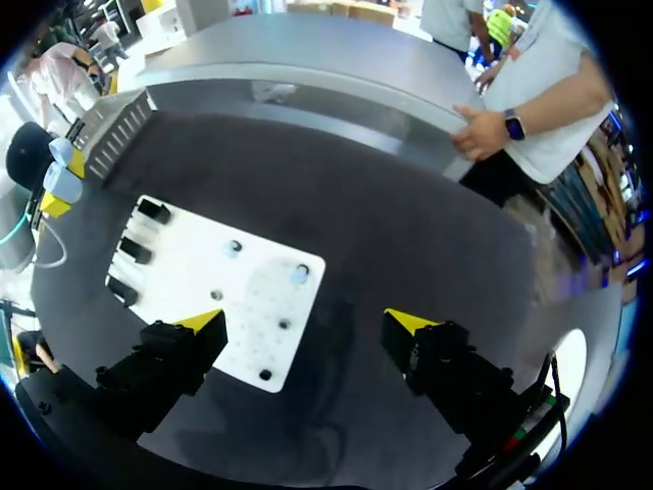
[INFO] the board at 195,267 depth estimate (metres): 0.226
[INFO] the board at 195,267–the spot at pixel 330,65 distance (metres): 0.475
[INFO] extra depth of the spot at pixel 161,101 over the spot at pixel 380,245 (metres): 0.364
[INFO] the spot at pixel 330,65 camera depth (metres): 0.366
